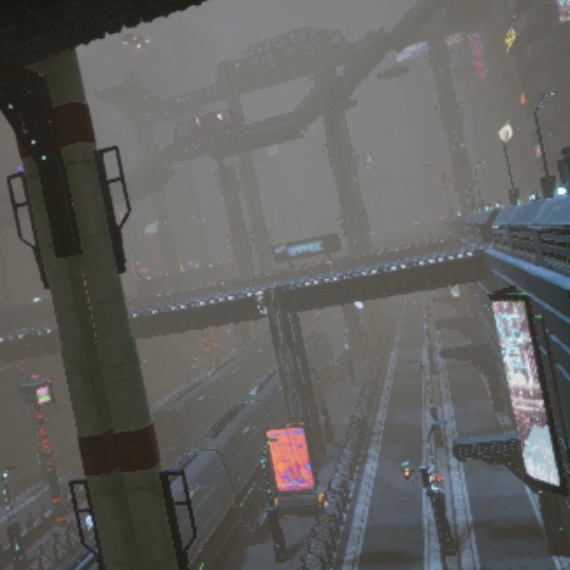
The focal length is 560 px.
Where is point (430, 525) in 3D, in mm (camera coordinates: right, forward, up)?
(6830, 27655, -11343)

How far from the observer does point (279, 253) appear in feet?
208

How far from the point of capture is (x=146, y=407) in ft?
50.9

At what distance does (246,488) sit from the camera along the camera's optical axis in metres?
31.2

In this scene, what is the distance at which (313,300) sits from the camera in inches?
1380

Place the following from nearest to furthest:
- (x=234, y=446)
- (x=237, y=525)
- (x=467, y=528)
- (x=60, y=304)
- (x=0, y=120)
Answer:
(x=60, y=304)
(x=467, y=528)
(x=237, y=525)
(x=234, y=446)
(x=0, y=120)

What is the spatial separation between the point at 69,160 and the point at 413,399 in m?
38.9

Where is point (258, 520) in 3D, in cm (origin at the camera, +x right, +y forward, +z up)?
(-150, 3060, -1247)

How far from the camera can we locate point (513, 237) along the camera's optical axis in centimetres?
2434

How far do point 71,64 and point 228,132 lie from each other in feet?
187

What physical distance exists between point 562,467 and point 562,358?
4411mm

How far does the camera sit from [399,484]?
107 ft

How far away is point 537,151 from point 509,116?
22.4m

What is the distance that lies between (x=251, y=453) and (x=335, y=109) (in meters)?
48.7

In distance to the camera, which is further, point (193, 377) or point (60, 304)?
point (193, 377)

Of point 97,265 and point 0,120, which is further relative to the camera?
point 0,120

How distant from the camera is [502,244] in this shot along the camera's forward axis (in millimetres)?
28192

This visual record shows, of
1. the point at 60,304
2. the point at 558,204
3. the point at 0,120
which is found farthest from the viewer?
the point at 0,120

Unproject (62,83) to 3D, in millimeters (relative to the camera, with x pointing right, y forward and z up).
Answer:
(-6045, 14634, 5469)

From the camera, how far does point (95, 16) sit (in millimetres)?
12166

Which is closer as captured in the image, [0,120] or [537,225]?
[537,225]

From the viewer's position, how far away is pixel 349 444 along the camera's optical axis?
122 feet

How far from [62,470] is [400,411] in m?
28.0
